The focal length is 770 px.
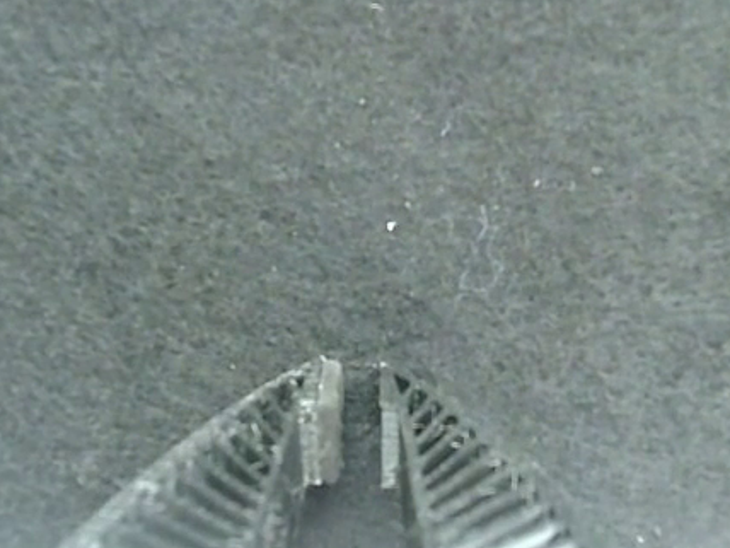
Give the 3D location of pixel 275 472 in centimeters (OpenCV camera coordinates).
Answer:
(-1.2, 2.6, 10.3)

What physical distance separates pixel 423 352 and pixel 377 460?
0.064ft

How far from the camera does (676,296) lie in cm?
12.9

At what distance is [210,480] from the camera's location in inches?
3.98

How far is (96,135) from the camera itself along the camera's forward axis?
4.97 inches

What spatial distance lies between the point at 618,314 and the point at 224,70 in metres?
0.076

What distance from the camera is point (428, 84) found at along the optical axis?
0.125 m

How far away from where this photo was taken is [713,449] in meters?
0.130

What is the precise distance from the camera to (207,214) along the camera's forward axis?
0.127 m

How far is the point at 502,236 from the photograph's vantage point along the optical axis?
4.94 inches

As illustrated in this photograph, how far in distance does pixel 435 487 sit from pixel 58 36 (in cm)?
9.3

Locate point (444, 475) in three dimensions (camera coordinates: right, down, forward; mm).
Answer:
(11, 27, 103)

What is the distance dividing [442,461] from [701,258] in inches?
2.32

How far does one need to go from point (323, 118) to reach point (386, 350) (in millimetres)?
39

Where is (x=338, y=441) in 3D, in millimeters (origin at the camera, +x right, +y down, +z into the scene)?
(-4, 27, 125)

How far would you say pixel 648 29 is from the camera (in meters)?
0.128

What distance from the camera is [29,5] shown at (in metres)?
0.128

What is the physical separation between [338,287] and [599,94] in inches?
2.14
